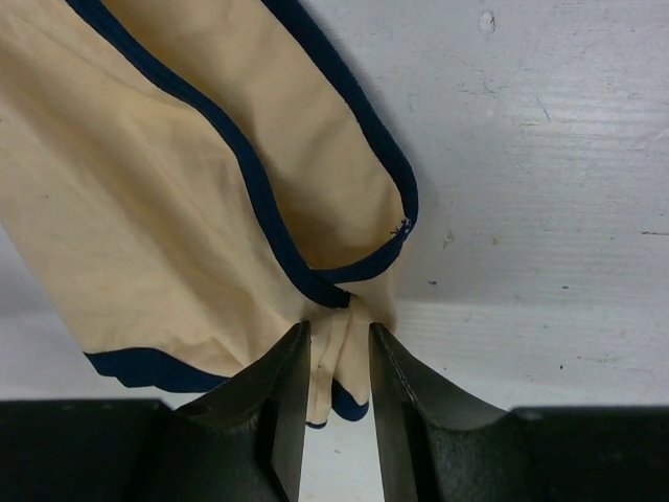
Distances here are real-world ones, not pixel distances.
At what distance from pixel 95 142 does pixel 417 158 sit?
10.8 cm

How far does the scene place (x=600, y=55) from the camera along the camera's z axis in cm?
10.2

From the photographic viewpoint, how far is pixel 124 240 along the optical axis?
0.155 metres

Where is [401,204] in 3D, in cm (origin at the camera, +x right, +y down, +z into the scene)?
(1.9, -1.7, 13.4)

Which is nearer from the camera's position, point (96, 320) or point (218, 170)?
point (218, 170)

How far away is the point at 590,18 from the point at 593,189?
4.7cm

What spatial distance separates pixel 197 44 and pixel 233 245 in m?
0.064

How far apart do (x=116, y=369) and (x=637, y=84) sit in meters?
0.237

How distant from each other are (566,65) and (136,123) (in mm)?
129

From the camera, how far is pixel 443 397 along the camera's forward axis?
8.1 cm

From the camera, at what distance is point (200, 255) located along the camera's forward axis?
0.156 meters

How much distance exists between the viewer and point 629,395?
168 millimetres

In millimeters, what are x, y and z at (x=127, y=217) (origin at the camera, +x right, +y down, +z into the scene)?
(-78, -15, 147)

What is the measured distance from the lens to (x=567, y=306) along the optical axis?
148 mm

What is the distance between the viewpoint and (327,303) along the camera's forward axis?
0.481 feet

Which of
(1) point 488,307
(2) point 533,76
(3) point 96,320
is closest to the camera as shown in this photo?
(2) point 533,76

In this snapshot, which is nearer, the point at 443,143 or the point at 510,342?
the point at 443,143

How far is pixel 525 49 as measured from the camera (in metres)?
0.104

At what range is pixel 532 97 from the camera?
0.110 m

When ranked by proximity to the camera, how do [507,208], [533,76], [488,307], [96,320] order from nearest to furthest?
[533,76] → [507,208] → [488,307] → [96,320]

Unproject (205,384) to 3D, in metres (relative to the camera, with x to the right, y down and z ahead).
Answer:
(-0.065, 0.060, 0.195)

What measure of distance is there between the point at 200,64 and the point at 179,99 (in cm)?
1.3
